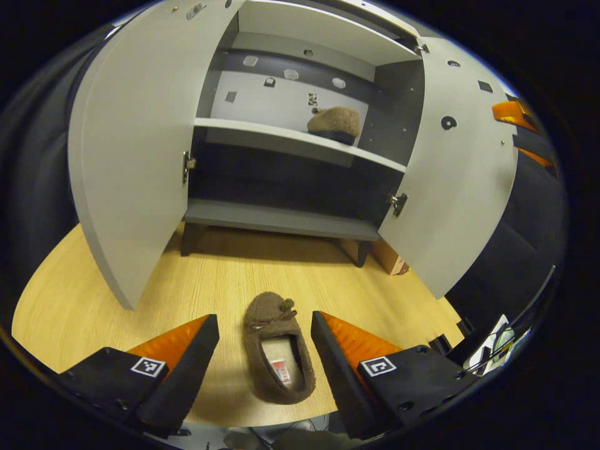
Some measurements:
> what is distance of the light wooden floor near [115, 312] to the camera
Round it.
The light wooden floor near [115, 312] appears at a camera distance of 21 cm.
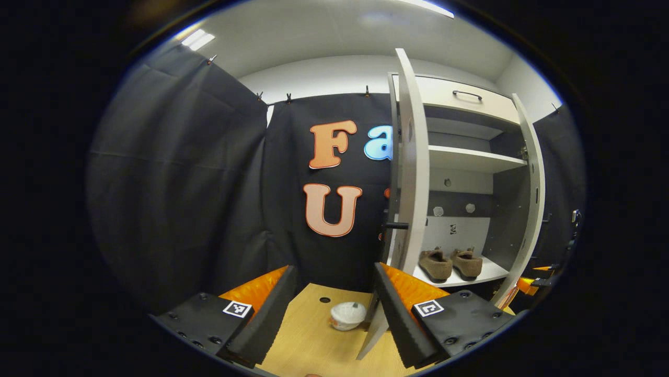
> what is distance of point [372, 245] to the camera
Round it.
Point [372, 245] appears at a camera distance of 83 cm.
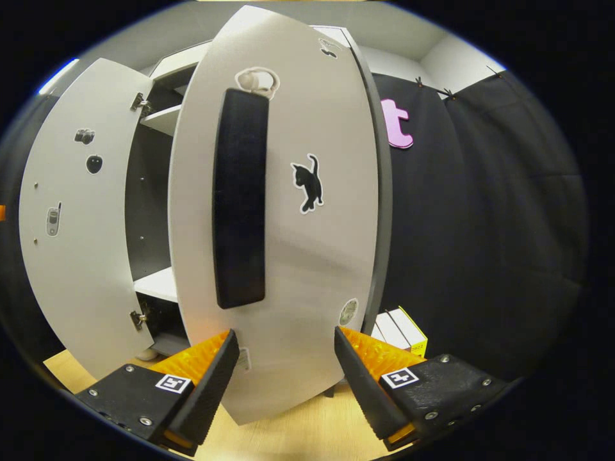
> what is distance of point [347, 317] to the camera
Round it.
Point [347, 317] appears at a camera distance of 26 cm.
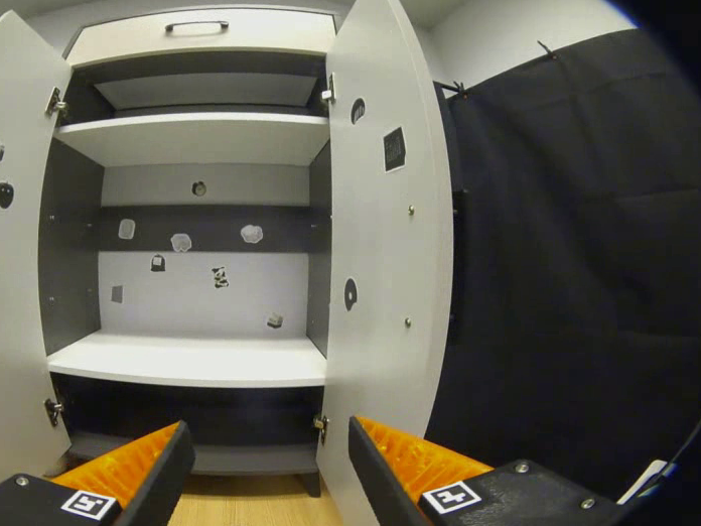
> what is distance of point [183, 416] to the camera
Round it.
Point [183, 416] appears at a camera distance of 57 cm.
